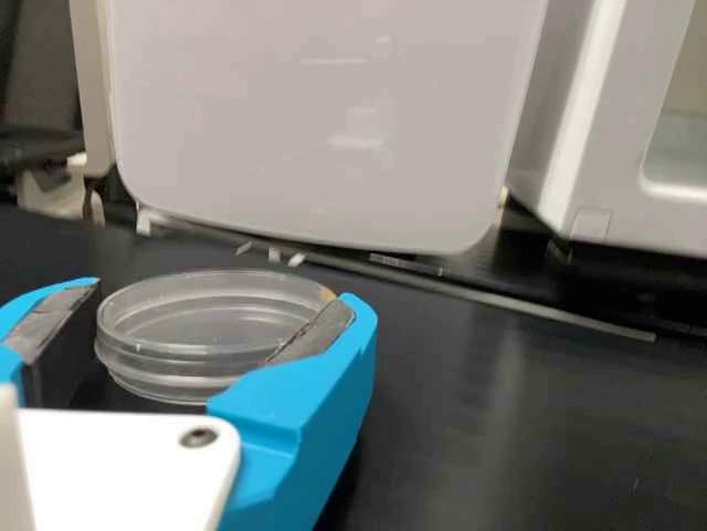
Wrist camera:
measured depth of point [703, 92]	50.2 cm
